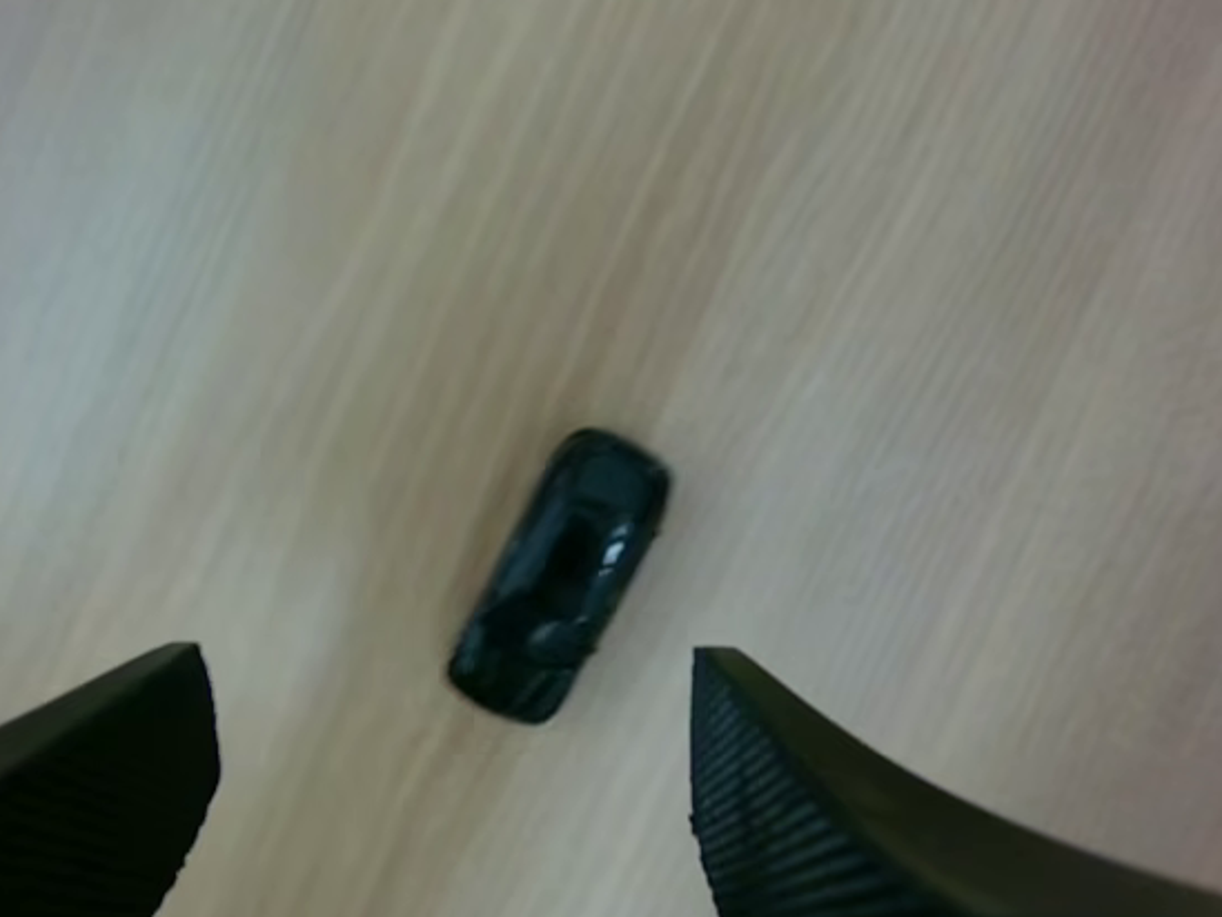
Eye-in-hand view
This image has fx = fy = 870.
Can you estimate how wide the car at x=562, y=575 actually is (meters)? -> I'd say 0.027m.
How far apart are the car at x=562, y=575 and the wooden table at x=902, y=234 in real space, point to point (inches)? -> 4.4in
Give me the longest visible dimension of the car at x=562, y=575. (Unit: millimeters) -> Around 67mm long.
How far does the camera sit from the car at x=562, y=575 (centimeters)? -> Maybe 18.3cm.
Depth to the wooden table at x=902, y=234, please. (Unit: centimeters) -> The wooden table at x=902, y=234 sits about 19.9cm away.
